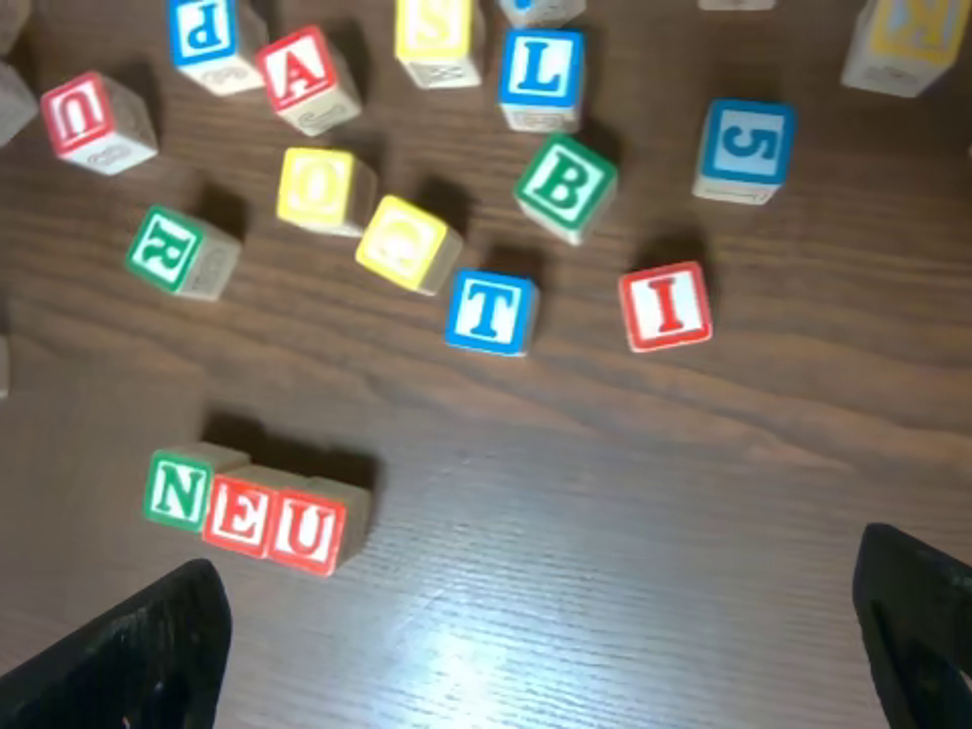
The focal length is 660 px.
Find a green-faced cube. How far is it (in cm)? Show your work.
Location: (563, 193)
Edges: (542, 226), (591, 151)
Apparent size = √((591 - 542)² + (226 - 151)²) = 90 px
Real size ≈ 3.4 cm
Distance = focal length × real size / apparent size = 660 × 3.4 / 90 = 24.9 cm
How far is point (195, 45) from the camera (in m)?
0.279
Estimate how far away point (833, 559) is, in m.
0.263
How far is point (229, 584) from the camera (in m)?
0.307
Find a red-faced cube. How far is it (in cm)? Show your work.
Location: (663, 292)
Edges: (625, 314), (707, 299)
Apparent size = √((707 - 625)² + (314 - 299)²) = 83 px
Real size ≈ 3.0 cm
Distance = focal length × real size / apparent size = 660 × 3.0 / 83 = 23.9 cm
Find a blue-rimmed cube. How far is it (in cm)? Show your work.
Location: (541, 82)
Edges: (501, 81), (582, 81)
Apparent size = 582 - 501 = 81 px
Real size ≈ 3.2 cm
Distance = focal length × real size / apparent size = 660 × 3.2 / 81 = 26.1 cm
